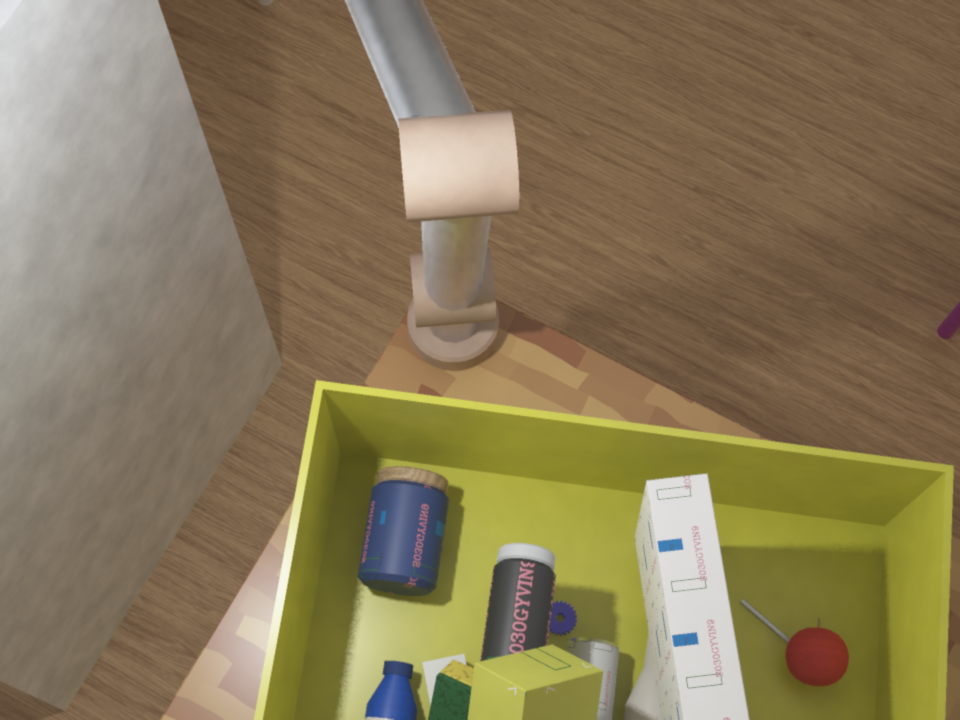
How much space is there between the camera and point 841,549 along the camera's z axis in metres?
1.601

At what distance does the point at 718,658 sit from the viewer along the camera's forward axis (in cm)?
129.9

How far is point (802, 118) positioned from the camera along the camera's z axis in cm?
265.8

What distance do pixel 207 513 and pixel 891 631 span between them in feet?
4.026

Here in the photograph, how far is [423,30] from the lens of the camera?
1178 mm

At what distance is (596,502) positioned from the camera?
1616mm

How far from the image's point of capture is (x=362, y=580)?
153.5 cm

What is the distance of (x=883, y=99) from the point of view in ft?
8.767

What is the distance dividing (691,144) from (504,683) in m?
1.529

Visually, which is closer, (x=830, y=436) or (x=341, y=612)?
(x=341, y=612)

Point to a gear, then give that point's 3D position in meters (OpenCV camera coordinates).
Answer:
(567, 621), at (0.090, 0.270, 1.565)

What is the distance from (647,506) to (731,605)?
0.260m

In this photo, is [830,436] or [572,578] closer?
[572,578]

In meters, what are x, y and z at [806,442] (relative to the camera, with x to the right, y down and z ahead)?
(0.530, 0.134, 2.460)

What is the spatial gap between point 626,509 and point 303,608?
0.360 meters

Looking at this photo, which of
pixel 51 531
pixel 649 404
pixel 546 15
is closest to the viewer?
pixel 649 404

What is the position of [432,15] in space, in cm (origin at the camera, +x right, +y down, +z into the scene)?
(-8.5, -61.8, 272.1)

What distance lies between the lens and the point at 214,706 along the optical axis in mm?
1544
